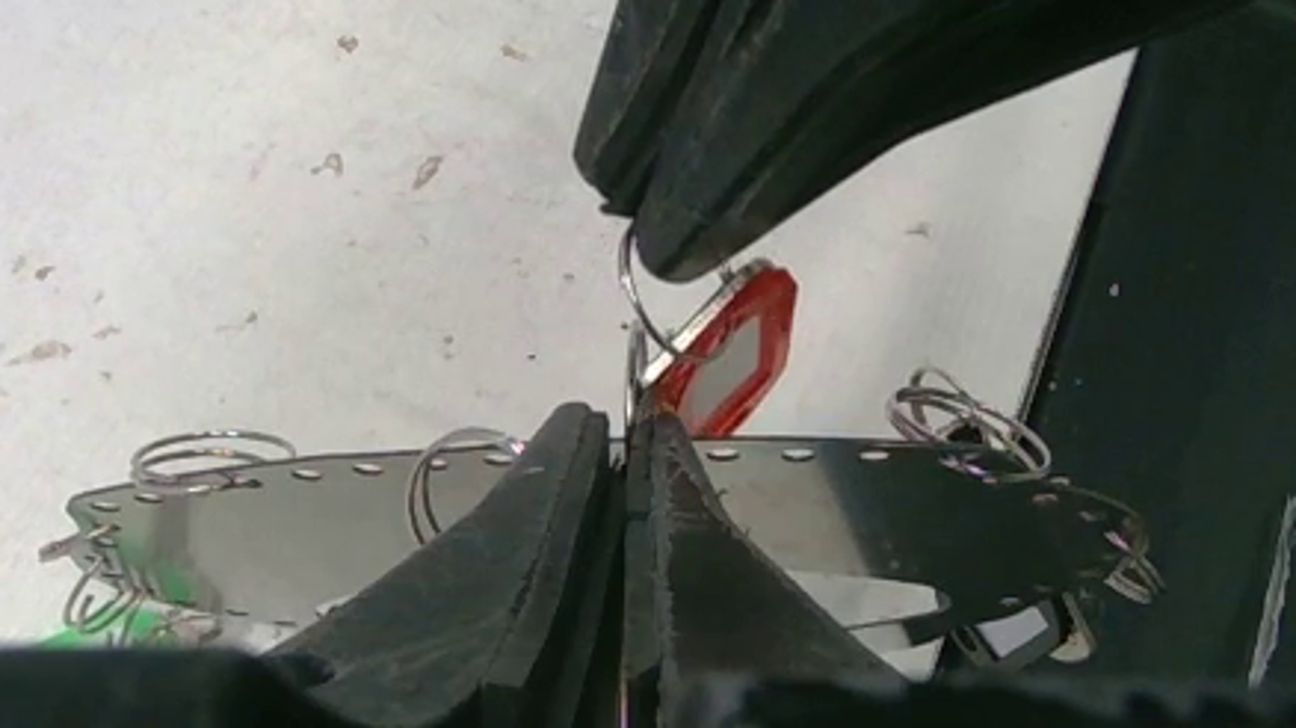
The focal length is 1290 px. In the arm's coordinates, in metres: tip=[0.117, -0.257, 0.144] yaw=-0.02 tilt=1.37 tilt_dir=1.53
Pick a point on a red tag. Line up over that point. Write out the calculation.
Red tag: at (714, 383)
Spot straight below the gripper: (573, 671)
Gap right in the image ≈ 0.012 m
Gap up in the image ≈ 0.013 m
Image right, in the arm's axes = (cos(yaw), sin(yaw)) = (cos(-0.02), sin(-0.02)) = (1.000, -0.020)
Image up, in the arm's axes = (-sin(yaw), cos(yaw)) = (0.020, 1.000)
Move = gap right × image right + gap up × image up = 0.012 × (1.000, -0.020) + 0.013 × (0.020, 1.000) = (0.012, 0.013) m
Target = tip + move = (0.117, -0.257) + (0.012, 0.013) = (0.129, -0.244) m
Length of the move = √(0.012² + 0.013²) = 0.018 m
Lined up before the move (within 0.02 m)? 0.018 < 0.02, so yes
